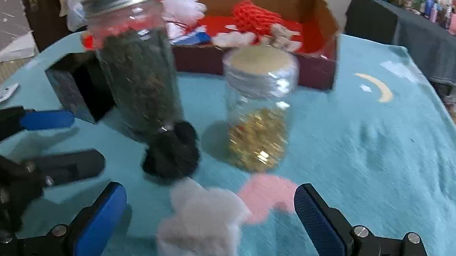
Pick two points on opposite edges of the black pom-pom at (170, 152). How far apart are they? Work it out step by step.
Real size ≈ 4.0 cm
Opposite edges: (142, 161), (198, 145)
Size in pixels = √((198 − 142)² + (161 − 145)²) = 58 px
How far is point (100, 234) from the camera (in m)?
0.08
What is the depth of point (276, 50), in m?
0.12
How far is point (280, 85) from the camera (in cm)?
10.6
